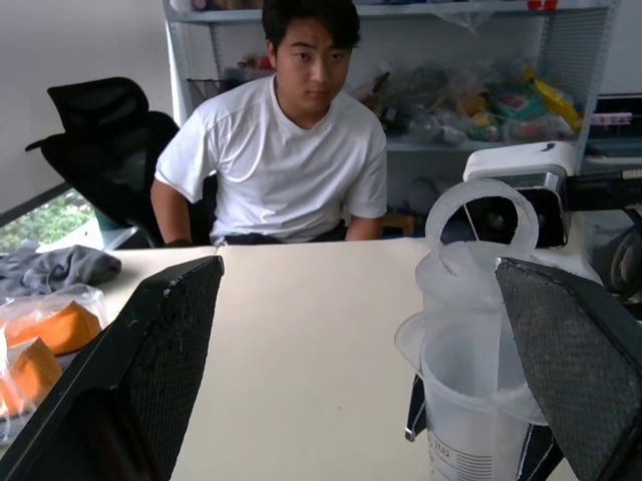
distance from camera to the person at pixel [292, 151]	93.6cm
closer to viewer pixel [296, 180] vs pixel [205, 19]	Pixel [296, 180]
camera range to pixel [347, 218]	112.3cm
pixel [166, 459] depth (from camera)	6.7cm
